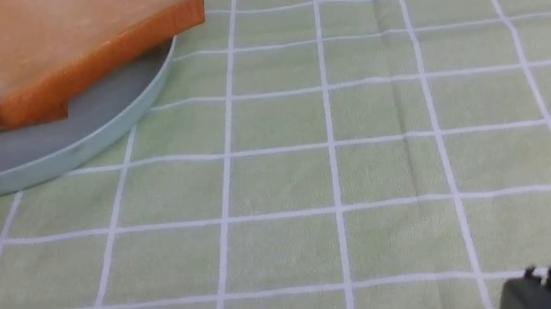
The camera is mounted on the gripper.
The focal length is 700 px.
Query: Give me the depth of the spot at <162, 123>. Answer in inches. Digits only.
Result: 13.5
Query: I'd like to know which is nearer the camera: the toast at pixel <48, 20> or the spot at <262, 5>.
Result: toast at pixel <48, 20>
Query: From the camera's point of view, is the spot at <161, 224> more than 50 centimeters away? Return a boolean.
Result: False
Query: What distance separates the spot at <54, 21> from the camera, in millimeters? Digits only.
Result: 349
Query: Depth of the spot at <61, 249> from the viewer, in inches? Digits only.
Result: 11.6
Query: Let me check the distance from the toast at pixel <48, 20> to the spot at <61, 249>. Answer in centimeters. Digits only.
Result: 12.2
